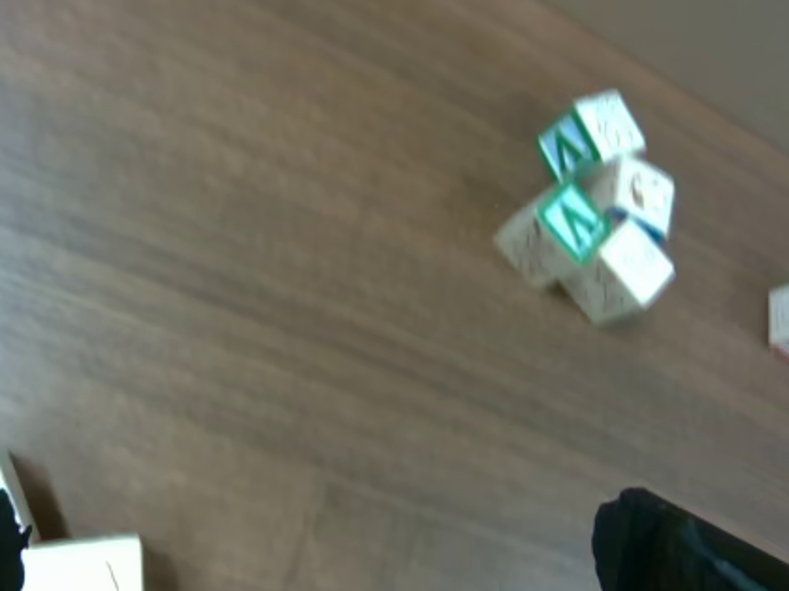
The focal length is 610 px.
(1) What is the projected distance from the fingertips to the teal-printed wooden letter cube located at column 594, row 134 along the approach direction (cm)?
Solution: Approximately 20.3 centimetres
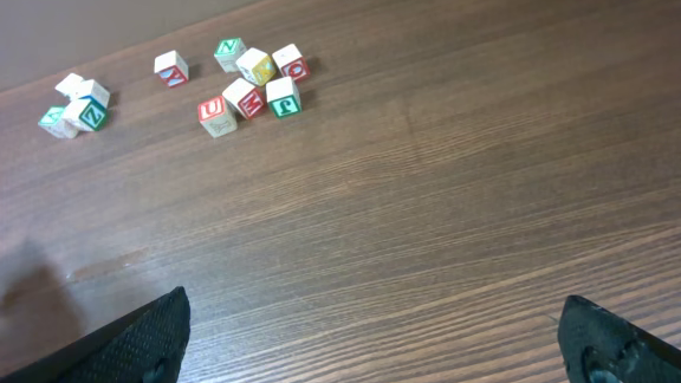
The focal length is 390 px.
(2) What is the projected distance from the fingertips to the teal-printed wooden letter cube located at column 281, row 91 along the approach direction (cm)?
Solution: Approximately 35.2 centimetres
